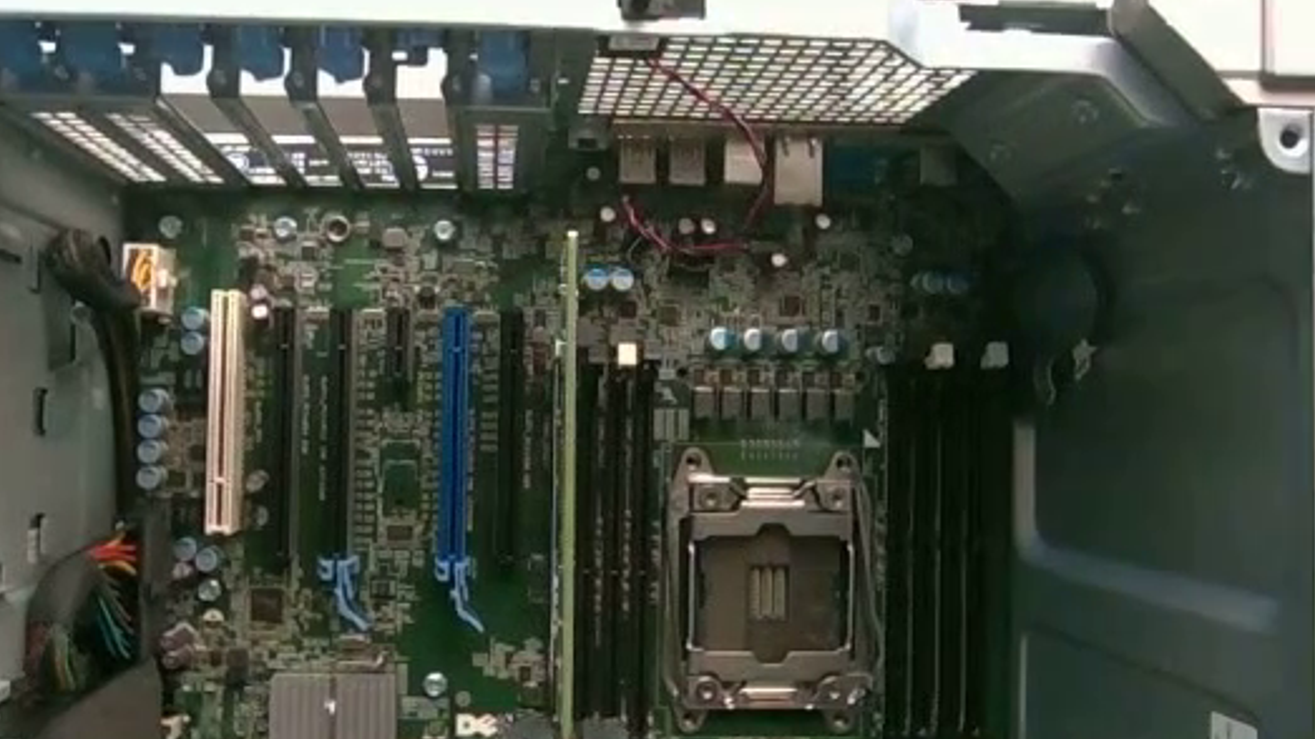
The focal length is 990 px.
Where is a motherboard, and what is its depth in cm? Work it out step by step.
Location: (695, 521)
Opposite edges: (167, 514), (996, 514)
Size in pixels = 996 − 167 = 829 px
Real size ≈ 30.5 cm
Distance = focal length × real size ÷ size in pixels = 990 × 30.5 ÷ 829 = 36.4 cm
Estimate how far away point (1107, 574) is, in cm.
31.1
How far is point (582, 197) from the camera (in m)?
0.365
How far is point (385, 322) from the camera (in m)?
0.361
